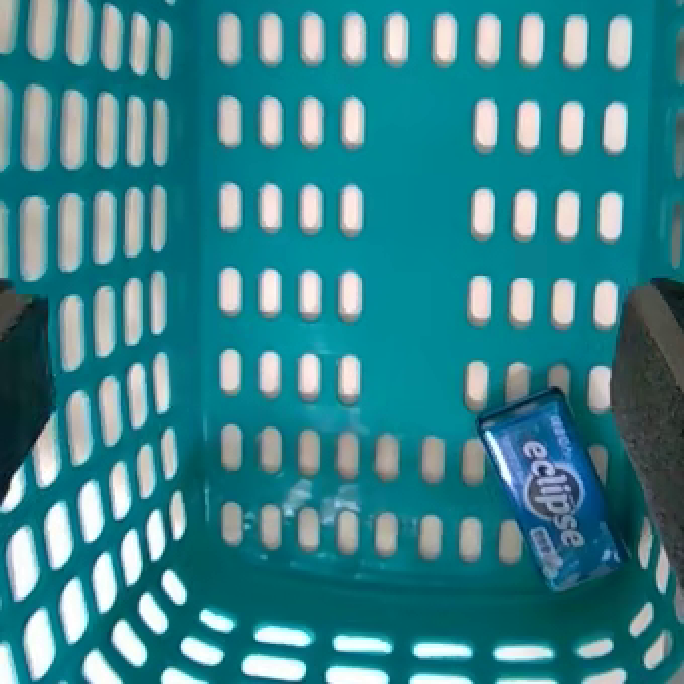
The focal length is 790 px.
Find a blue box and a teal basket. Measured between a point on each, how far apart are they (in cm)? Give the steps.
Blue box: at (532, 437), depth ≈ 32.4 cm
Teal basket: at (330, 75), depth ≈ 33.6 cm
Offset across the image ≈ 17.3 cm
Depth offset = 33.6 − 32.4 = 1.2 cm
Total distance = √(offset across the image² + depth offset²) = √(17.3² + 1.2²) = 17.3 cm
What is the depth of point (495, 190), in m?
0.337
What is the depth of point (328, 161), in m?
0.341
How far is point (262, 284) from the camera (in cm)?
35.0
